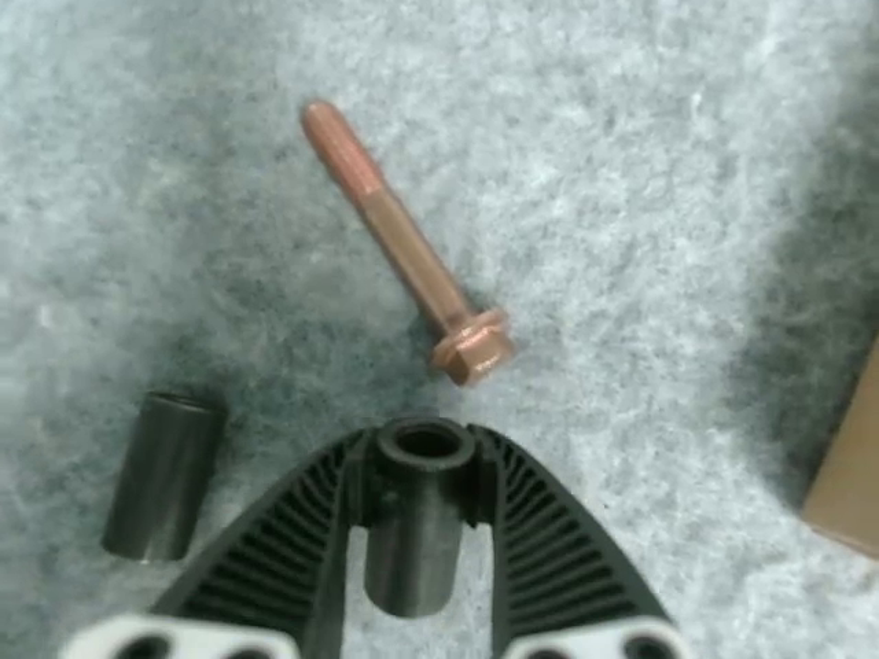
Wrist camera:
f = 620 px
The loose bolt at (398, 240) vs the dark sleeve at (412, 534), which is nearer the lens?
the dark sleeve
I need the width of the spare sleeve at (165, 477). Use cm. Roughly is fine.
approximately 2 cm
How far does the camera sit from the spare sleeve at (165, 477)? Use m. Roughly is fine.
approximately 0.13 m
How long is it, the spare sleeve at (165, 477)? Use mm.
approximately 35 mm
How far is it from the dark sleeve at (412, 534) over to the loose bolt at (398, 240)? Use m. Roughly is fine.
approximately 0.06 m
